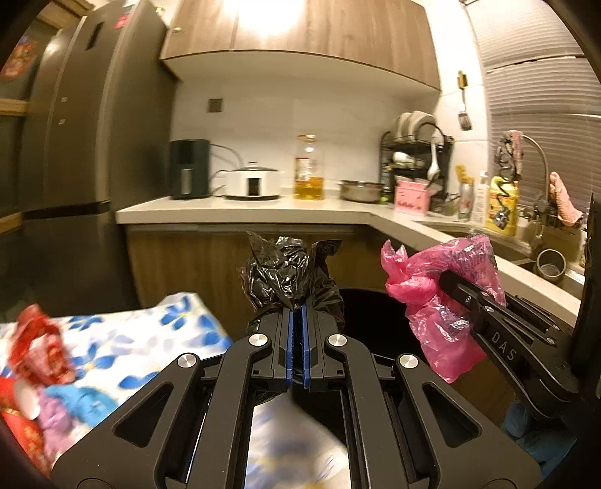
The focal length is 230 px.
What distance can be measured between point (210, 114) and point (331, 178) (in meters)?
0.840

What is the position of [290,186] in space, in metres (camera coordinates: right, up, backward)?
(-0.042, 0.313, -1.326)

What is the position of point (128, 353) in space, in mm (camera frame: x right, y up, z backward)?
(-282, -190, -268)

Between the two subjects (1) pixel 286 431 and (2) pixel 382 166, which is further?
(2) pixel 382 166

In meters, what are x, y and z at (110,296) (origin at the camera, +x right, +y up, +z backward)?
(-0.720, -0.220, -0.641)

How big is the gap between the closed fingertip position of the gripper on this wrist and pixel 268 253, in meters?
0.032

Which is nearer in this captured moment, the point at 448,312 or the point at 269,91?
the point at 448,312

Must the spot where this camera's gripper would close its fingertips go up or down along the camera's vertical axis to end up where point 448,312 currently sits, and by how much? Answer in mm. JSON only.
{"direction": "down", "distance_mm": 20}

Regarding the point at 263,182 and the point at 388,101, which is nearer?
the point at 263,182

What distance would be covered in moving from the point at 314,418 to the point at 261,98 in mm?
1445

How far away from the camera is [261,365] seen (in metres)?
0.073

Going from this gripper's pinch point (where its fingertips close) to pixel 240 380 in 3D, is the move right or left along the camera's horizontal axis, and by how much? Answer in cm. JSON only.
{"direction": "left", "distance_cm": 1.8}

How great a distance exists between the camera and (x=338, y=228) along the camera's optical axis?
0.860m

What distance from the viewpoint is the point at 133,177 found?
797 mm

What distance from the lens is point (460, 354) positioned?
0.116 m

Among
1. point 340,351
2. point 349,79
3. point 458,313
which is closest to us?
point 340,351

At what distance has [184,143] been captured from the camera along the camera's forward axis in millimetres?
970

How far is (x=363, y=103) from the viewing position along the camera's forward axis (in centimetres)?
125.4

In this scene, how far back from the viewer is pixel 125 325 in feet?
1.113

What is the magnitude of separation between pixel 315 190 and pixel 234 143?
55.6cm

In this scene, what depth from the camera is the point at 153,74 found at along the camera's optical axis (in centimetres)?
72.6

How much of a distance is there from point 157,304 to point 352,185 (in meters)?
1.115

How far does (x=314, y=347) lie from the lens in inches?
3.19

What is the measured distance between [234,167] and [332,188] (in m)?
0.602

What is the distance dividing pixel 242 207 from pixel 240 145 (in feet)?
2.005

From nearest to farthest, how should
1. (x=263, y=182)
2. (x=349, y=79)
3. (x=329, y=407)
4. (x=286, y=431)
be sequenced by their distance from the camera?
(x=286, y=431) → (x=329, y=407) → (x=263, y=182) → (x=349, y=79)

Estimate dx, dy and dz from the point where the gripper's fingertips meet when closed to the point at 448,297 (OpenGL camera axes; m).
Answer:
(0.118, -0.010, -0.016)
